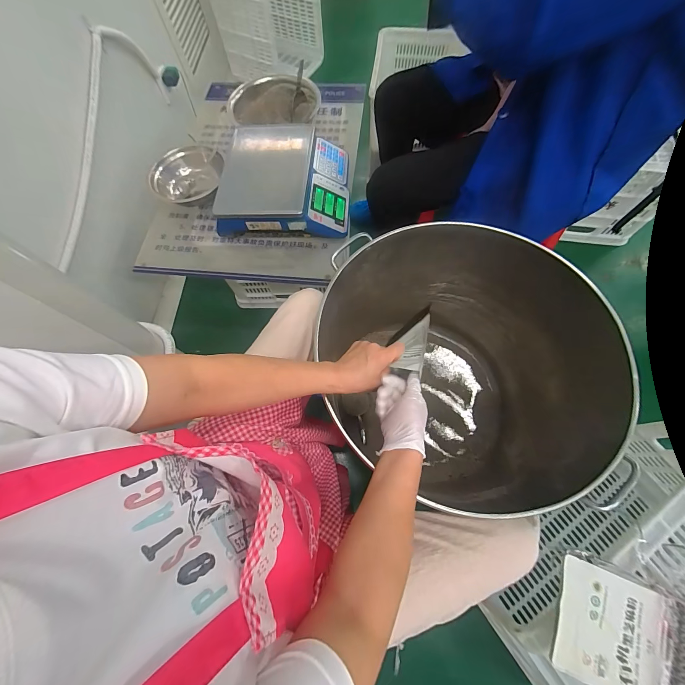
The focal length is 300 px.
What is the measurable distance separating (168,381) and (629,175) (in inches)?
37.70

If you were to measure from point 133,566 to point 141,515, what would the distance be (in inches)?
1.23

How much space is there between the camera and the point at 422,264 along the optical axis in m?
0.73

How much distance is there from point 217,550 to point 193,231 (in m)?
0.82

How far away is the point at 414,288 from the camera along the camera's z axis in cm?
83.9

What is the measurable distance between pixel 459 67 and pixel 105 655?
1.08 m

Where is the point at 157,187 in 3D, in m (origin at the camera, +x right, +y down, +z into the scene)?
(-0.507, -0.424, 0.831)

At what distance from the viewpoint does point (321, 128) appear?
96.8 cm

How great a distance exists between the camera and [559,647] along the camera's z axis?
402mm

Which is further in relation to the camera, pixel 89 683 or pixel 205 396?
pixel 205 396

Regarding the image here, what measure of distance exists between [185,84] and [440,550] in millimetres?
1670

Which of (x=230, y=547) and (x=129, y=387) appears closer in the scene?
(x=230, y=547)

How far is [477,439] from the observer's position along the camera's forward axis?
0.92m

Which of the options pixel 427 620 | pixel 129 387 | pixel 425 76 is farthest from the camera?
pixel 425 76

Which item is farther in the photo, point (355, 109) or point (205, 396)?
point (355, 109)

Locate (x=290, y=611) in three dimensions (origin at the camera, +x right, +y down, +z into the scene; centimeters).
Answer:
(-4.6, 23.7, 26.7)

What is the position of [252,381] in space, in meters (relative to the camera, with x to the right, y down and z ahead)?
(-0.118, 0.051, 0.397)

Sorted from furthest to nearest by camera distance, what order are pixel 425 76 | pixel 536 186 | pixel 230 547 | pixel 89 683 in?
pixel 425 76 → pixel 536 186 → pixel 230 547 → pixel 89 683

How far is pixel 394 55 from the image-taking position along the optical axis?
48.01 inches

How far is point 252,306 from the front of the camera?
1.13m

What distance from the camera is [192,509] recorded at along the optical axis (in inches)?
9.74

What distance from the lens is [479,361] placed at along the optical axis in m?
1.00

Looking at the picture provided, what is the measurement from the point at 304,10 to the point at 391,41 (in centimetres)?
80.9
